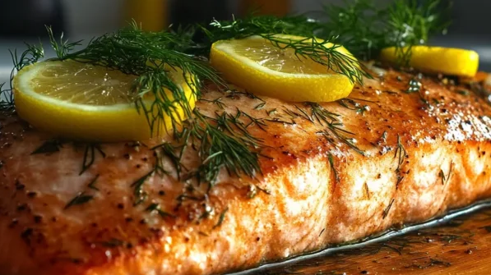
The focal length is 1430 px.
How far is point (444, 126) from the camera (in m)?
0.549
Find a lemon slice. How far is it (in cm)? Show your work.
Location: (86, 103)
Opposite edges: (14, 88), (180, 120)
Size in pixels = sqrt((180 - 14)**2 + (120 - 88)**2) = 169 px
True size ~ 5.5 cm
Distance = focal length * true size / size in pixels = 1430 * 5.5 / 169 = 46.5 cm
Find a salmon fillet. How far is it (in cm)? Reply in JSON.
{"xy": [199, 226], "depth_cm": 45.1}
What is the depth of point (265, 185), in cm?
47.2
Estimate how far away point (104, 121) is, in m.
0.457
